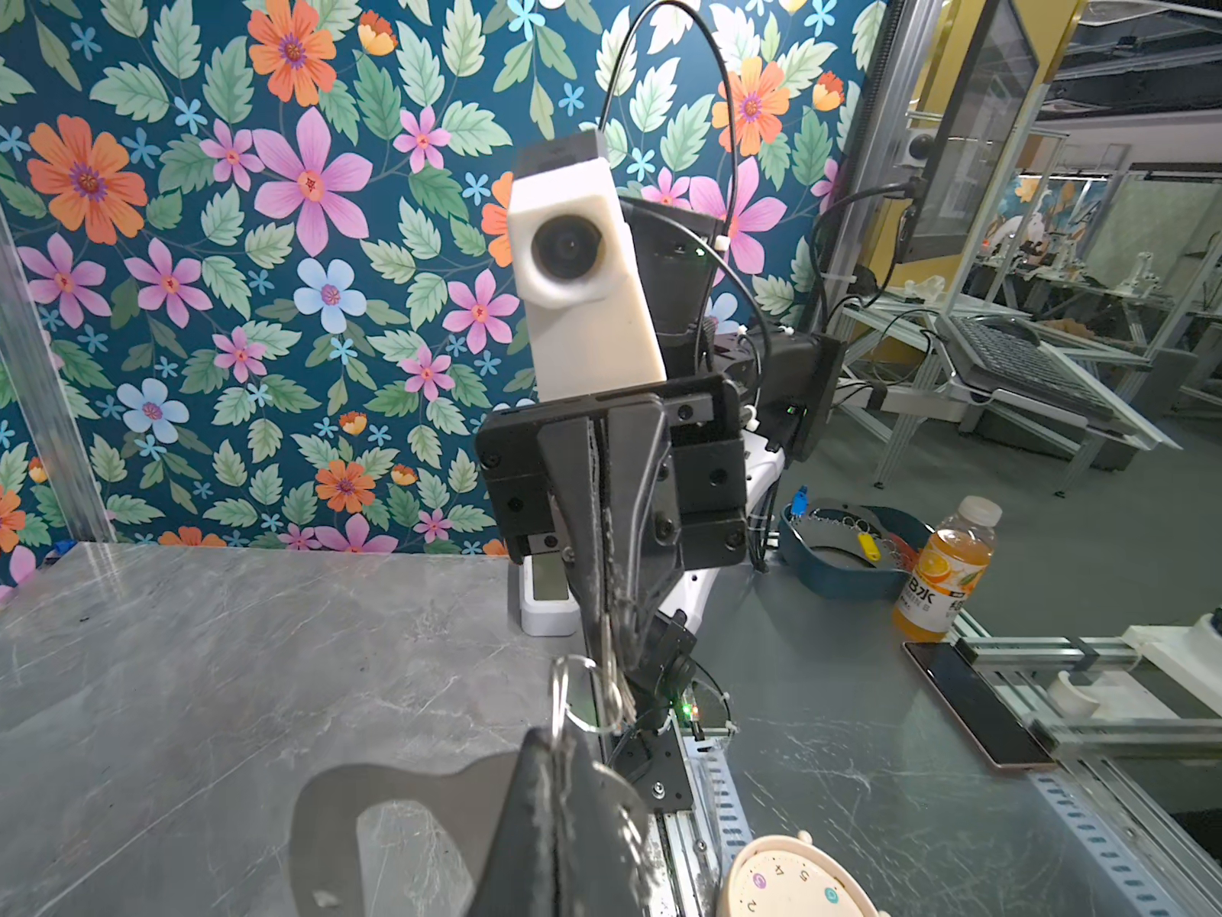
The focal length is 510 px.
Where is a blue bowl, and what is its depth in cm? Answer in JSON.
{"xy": [829, 581], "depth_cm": 75.6}
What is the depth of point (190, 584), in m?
0.673
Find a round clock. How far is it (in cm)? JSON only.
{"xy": [783, 880], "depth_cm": 42.4}
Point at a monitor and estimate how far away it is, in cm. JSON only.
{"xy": [1002, 68], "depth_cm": 50.2}
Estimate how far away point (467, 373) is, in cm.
71.6
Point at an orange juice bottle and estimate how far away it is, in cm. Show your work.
Location: (951, 565)
Opposite edges: (908, 637), (989, 500)
Span in the image = √((989 − 908)² + (637 − 500)²) = 159 px
Actual span ≈ 20.3 cm
Distance = focal length × actual span ÷ span in the image = 510 × 20.3 ÷ 159 = 65.1 cm
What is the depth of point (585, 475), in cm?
16.5
